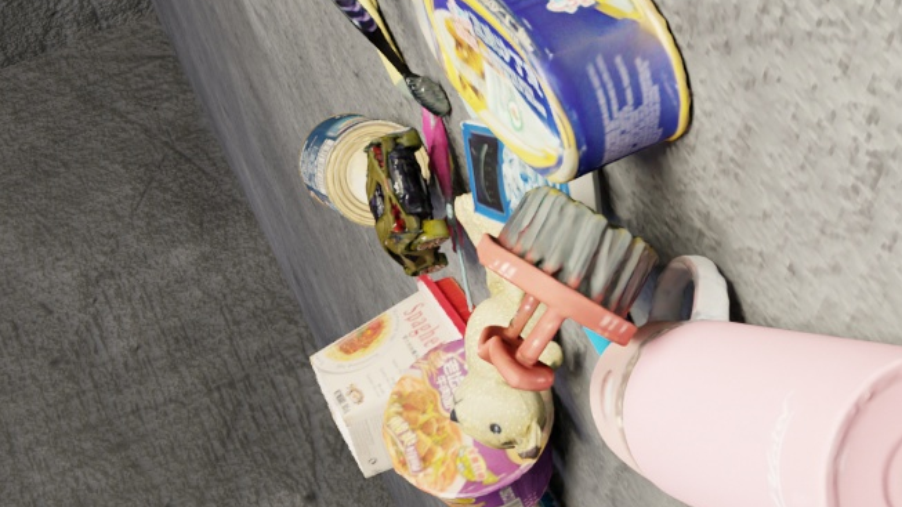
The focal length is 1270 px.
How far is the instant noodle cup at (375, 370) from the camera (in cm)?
95.7
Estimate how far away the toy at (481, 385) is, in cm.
72.7
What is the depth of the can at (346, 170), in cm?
91.1
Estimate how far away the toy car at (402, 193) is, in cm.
78.0
